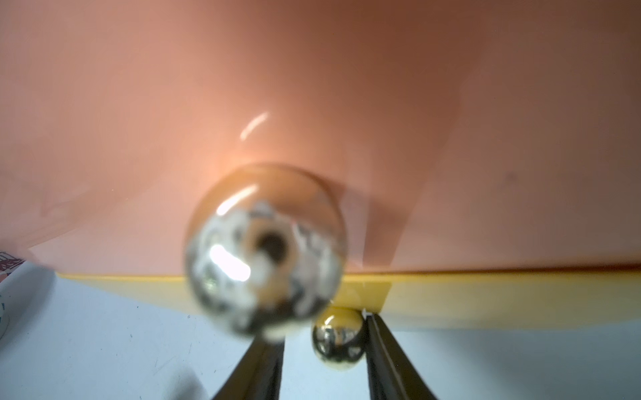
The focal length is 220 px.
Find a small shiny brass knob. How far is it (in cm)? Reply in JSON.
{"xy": [339, 336], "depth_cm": 8.3}
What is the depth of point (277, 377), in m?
0.087
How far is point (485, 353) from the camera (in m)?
0.181
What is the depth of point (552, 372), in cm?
16.7
